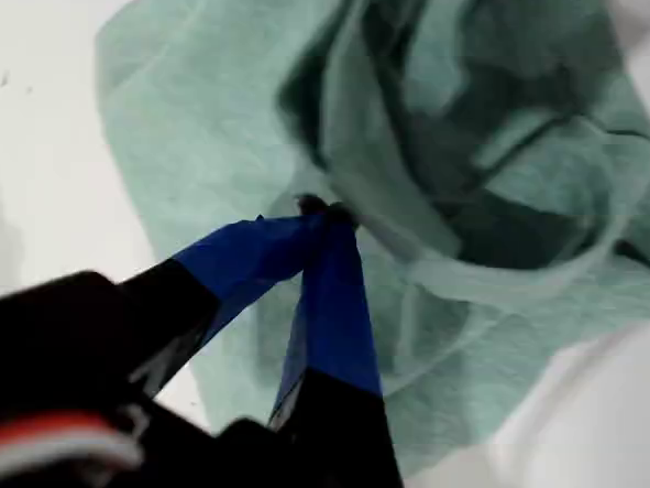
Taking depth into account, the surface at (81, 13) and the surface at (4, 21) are 50 mm apart.
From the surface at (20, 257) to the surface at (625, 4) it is 287 mm.
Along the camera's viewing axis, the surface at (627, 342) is 177 mm out.
